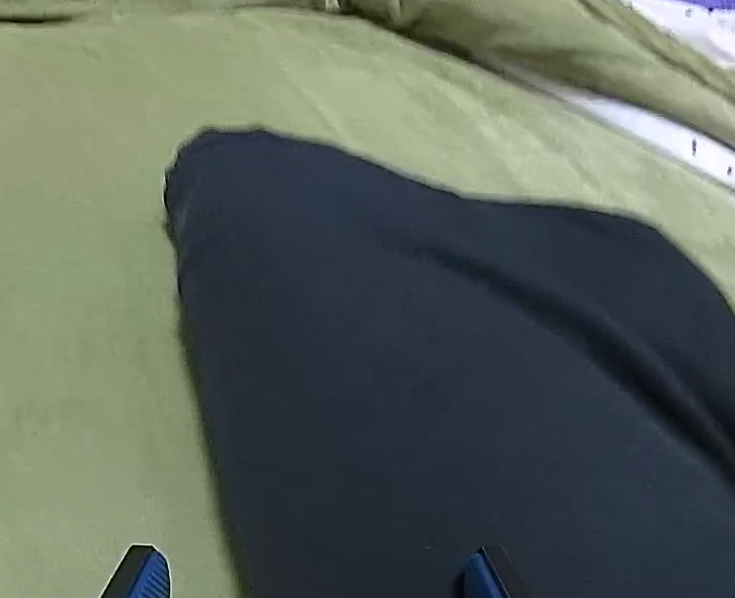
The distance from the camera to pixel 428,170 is three hundred ninety millimetres.
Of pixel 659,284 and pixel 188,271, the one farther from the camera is pixel 659,284.
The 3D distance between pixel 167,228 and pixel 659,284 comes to two hundred thirty-eight millimetres.
